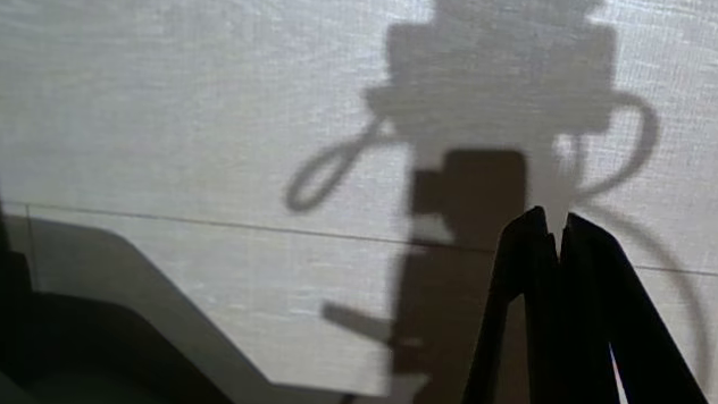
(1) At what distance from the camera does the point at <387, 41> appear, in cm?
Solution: 43.5 centimeters
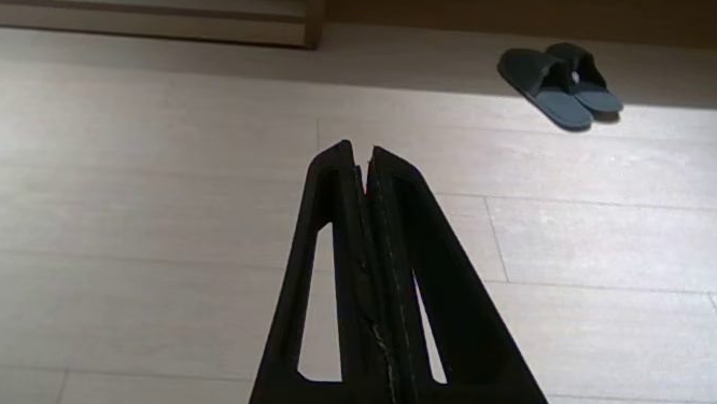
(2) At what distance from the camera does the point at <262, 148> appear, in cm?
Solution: 123.1 centimeters
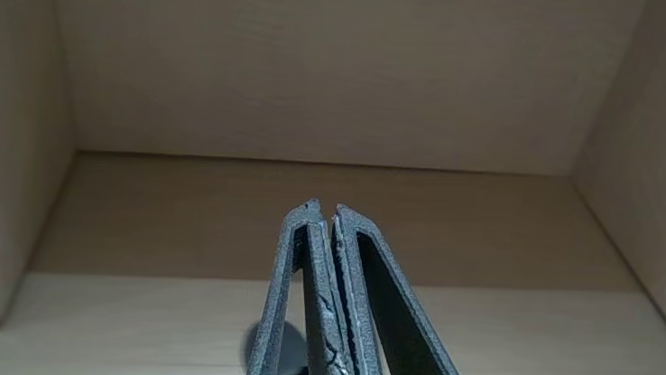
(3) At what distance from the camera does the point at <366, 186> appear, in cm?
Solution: 133.8 centimeters
